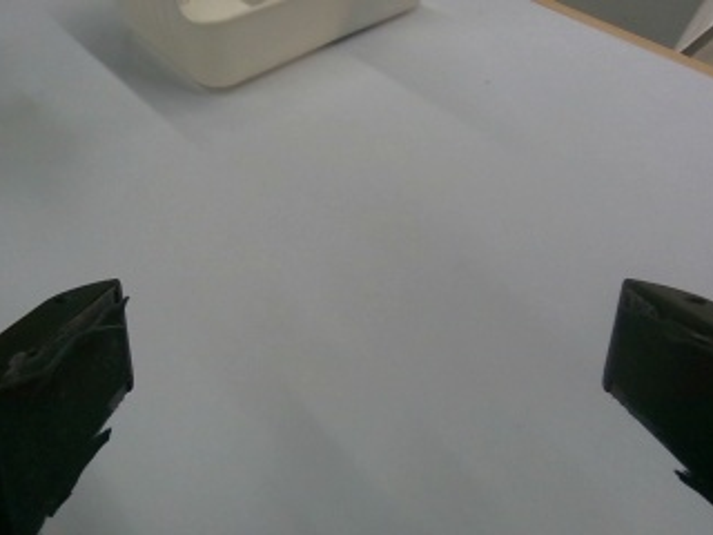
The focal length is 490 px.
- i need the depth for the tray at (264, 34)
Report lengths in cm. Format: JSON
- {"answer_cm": 29.7}
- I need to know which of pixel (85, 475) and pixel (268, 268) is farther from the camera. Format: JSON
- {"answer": "pixel (268, 268)"}
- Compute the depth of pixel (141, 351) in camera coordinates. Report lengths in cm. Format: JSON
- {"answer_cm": 20.4}
